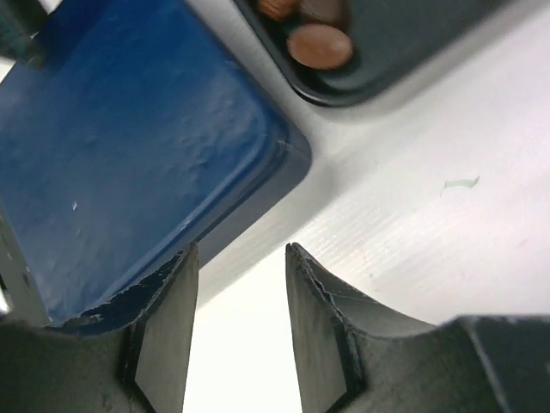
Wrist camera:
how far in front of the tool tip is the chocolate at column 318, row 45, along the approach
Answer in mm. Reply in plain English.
Along the tool axis, the chocolate at column 318, row 45 sits beyond the tool tip by 134 millimeters.

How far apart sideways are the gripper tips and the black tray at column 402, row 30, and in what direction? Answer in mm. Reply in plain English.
In the left-right direction, the black tray at column 402, row 30 is displaced from the claw by 96 millimeters right.

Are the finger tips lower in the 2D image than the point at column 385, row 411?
No.

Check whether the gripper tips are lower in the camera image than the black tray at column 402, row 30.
Yes.

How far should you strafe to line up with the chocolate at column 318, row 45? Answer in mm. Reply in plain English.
For the fingers to line up with the chocolate at column 318, row 45, the hand should shift 46 millimeters right.

